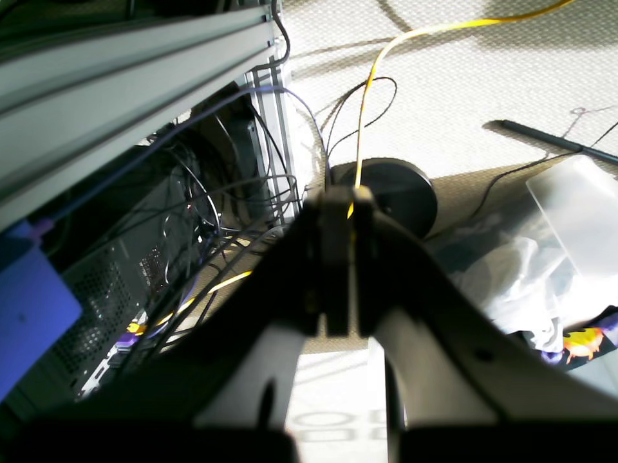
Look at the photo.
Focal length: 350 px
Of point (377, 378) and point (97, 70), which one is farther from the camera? Point (377, 378)
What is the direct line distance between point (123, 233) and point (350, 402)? 101.9 cm
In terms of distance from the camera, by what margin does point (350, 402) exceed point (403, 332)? 115.6 cm
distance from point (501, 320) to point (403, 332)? 56.8 cm
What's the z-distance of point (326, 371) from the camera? 113.5 cm
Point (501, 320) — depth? 54.6 cm
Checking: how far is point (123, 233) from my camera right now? 51.8 cm
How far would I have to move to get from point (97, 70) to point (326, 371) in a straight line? 108.4 cm
